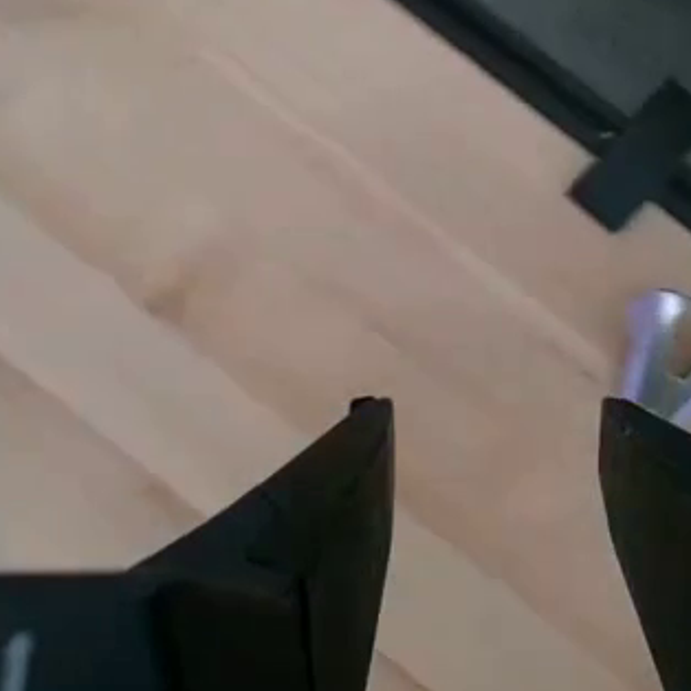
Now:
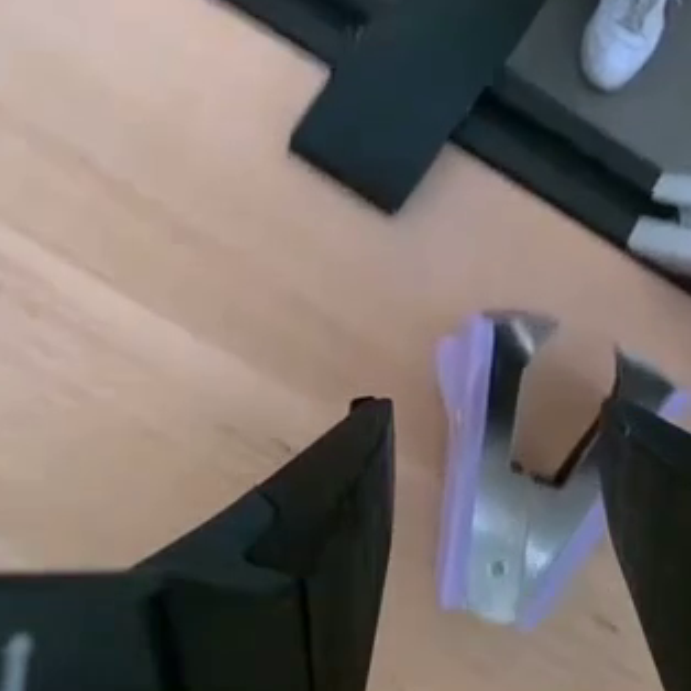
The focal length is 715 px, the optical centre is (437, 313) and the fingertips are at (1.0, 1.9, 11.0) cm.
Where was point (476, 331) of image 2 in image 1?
[656, 297]
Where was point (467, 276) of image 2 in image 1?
[649, 268]
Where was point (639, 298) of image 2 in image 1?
out of view
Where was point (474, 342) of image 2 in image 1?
[654, 302]
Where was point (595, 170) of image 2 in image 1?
out of view
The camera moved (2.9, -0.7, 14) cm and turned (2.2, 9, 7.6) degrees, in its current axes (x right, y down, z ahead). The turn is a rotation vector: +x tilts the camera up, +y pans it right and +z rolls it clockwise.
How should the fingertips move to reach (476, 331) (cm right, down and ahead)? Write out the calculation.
Match in image 1: (656, 297)
Lens distortion: small
Corrected for the turn = (656, 297) rotated by (-2.2, -9, -7.6) degrees = (536, 304)
Parallax in x = 536 − 476 = 60 px
Pixels from centre = 536 − 437 = 99 px
Depth = (focal length × move right − pixels from centre × move ahead) ÷ parallax = (715 × 2.9 − 99 × 14) ÷ 60 = (2073.5 − 1386) ÷ 60 = 687.5 ÷ 60 = 11.5 cm
Right of the camera = (x − centre x) × depth ÷ focal length = (476 − 437) × 11.5 ÷ 715 = 0.6 cm
Down from the camera = (y − centre y) × depth ÷ focal length = (331 − 313) × 11.5 ÷ 715 = 0.3 cm
Offset = (right, down, depth) − fingertips = (0.6, 0.3, 11.5) − (1.0, 1.9, 11.0) = (-0.4, -1.6, 0.5) cm
Between the fingers? maybe
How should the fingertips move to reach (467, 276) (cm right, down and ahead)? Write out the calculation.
Match in image 1: (649, 268)
Lens distortion: small
Corrected for the turn = (649, 268) rotated by (-2.2, -9, -7.6) degrees = (526, 277)
Parallax in x = 526 − 467 = 59 px
Pixels from centre = 526 − 437 = 89 px
Depth = (focal length × move right − pixels from centre × move ahead) ÷ parallax = (715 × 2.9 − 89 × 14) ÷ 59 = (2073.5 − 1246) ÷ 59 = 827.5 ÷ 59 = 14.0 cm
Right of the camera = (x − centre x) × depth ÷ focal length = (467 − 437) × 14.0 ÷ 715 = 0.6 cm
Down from the camera = (y − centre y) × depth ÷ focal length = (276 − 313) × 14.0 ÷ 715 = -0.7 cm
Offset = (right, down, depth) − fingertips = (0.6, -0.7, 14.0) − (1.0, 1.9, 11.0) = (-0.4, -2.6, 3.0) cm
Between the fingers? no
